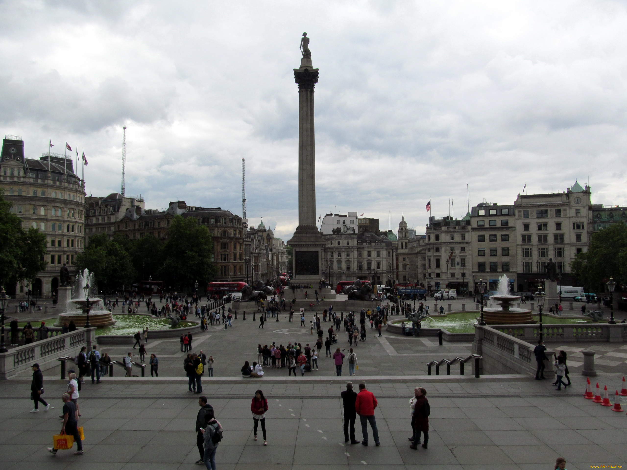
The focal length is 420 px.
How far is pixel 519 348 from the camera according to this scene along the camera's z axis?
16594mm

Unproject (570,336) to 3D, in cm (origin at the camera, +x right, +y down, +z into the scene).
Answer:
(1319, 521, 2175)

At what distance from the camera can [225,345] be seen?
2825 cm

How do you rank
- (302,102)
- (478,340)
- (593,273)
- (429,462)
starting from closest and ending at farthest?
(429,462)
(478,340)
(593,273)
(302,102)

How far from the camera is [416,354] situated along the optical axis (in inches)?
974

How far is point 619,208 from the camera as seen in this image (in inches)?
2881

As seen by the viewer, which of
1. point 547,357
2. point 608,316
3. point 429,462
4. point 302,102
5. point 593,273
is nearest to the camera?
point 429,462

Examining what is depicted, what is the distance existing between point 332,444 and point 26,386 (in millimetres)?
11500

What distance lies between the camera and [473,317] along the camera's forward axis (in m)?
37.2

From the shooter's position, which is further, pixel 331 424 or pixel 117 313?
pixel 117 313

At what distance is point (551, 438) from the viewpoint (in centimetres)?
1018

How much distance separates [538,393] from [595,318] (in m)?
22.0

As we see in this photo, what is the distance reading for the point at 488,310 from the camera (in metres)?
30.0

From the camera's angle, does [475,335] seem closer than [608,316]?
Yes

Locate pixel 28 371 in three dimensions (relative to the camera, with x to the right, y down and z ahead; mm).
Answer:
(-11229, 5385, 16688)

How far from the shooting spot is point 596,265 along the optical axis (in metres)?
48.5

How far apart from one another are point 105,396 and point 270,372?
347 inches

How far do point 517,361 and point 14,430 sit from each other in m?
16.7

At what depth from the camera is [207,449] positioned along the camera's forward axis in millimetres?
8258

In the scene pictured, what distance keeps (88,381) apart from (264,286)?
134 feet

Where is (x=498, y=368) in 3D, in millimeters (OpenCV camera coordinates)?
(8069, 5820, 18500)

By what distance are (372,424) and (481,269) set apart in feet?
248

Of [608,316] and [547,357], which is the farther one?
[608,316]
